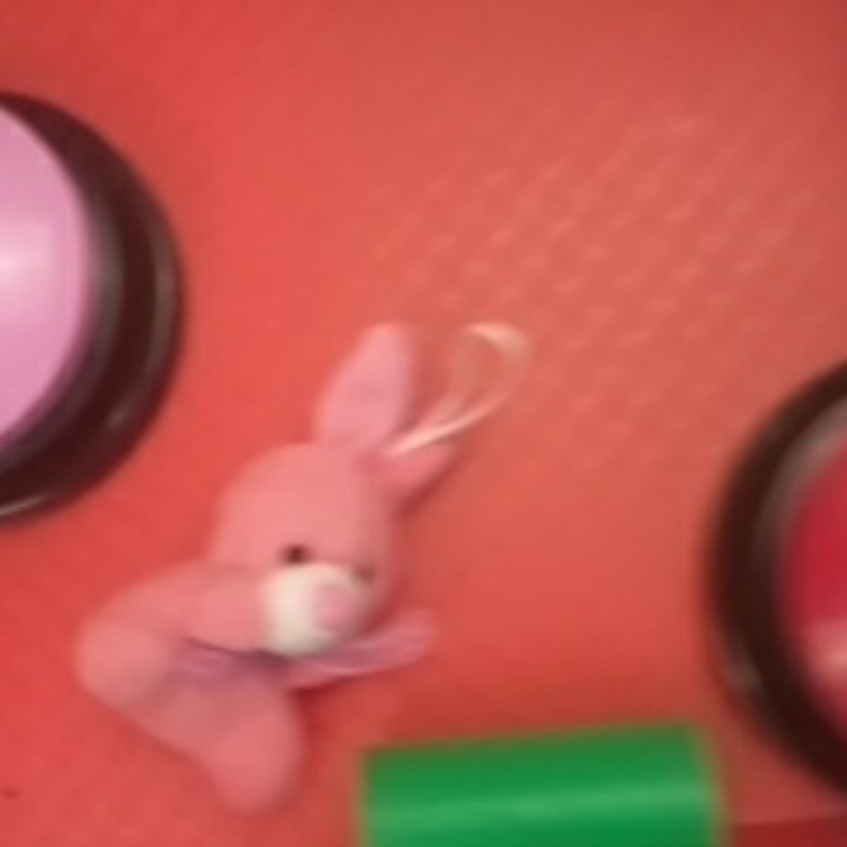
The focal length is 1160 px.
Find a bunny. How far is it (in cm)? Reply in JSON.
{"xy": [201, 656], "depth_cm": 19.8}
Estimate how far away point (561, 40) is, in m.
0.228
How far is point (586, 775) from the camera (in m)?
0.198
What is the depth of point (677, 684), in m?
0.219
